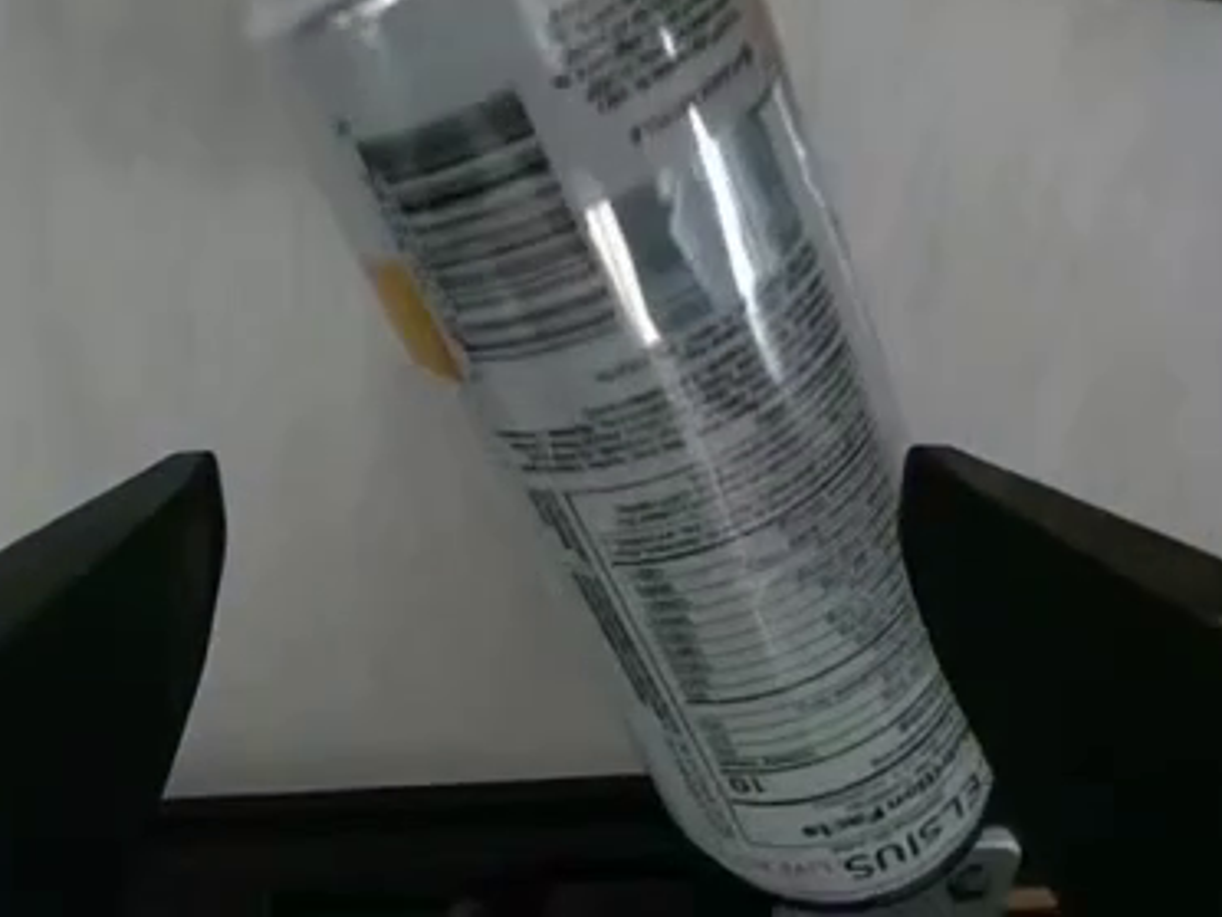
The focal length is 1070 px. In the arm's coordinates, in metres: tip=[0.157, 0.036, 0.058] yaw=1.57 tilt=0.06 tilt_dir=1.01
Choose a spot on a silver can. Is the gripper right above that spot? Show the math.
Silver can: at (612, 359)
Where the gripper would land: (555, 408)
Offset right in the picture: about 0.006 m
Offset up in the picture: about 0.007 m
Picture right, in the arm's axes = (cos(yaw), sin(yaw)) = (cos(1.57), sin(1.57)) = (0.001, 1.000)
Picture up, in the arm's axes = (-sin(yaw), cos(yaw)) = (-1.000, 0.001)
Move = offset right * picture right + offset up * picture up = 0.006 * (0.001, 1.000) + 0.007 * (-1.000, 0.001) = (-0.007, 0.006) m
Target = tip + move = (0.157, 0.036) + (-0.007, 0.006) = (0.150, 0.042) m
Distance to move = sqrt((-0.007)^2 + 0.006^2) = 0.009 m
Lined up (within 0.02 m)? 0.009 < 0.02, so yes
